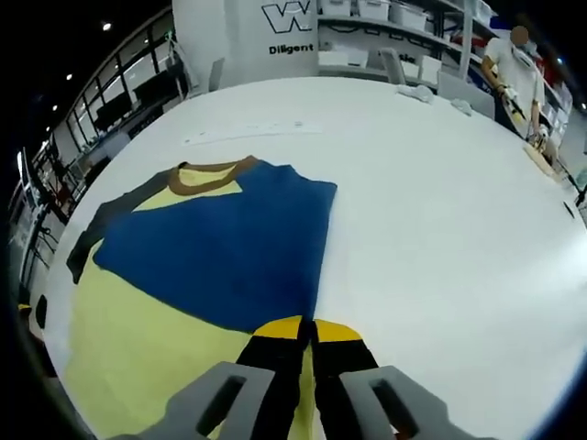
1. Estimate the camera's range to the surface at (154, 253). (Unit: millimetres)
152
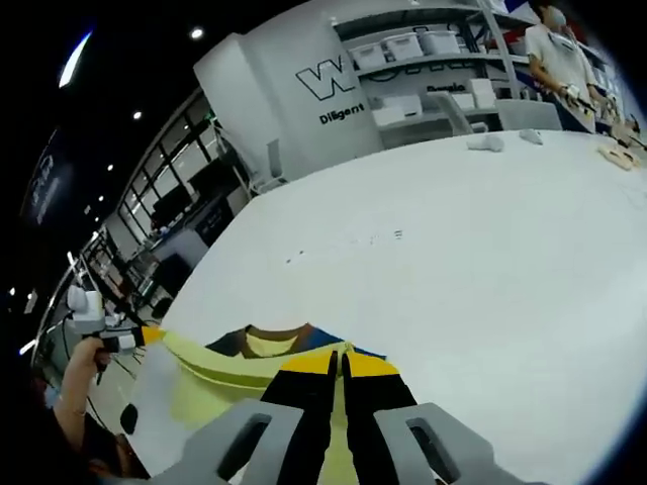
2. Estimate the camera's range to the surface at (246, 258). (Unit: millimetres)
547
